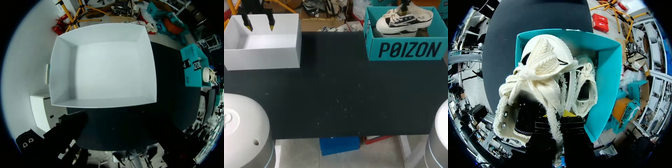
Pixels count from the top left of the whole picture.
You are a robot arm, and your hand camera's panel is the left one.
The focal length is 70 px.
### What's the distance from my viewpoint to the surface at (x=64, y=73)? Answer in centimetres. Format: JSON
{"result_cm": 30.3}

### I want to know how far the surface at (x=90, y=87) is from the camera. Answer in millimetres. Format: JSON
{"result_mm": 344}

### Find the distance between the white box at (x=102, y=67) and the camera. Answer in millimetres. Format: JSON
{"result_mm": 343}

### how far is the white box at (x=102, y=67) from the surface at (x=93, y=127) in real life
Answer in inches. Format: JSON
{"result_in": 12.8}

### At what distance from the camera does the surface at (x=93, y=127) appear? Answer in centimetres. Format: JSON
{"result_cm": 34.7}

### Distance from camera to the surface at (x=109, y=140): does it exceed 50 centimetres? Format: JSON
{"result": false}

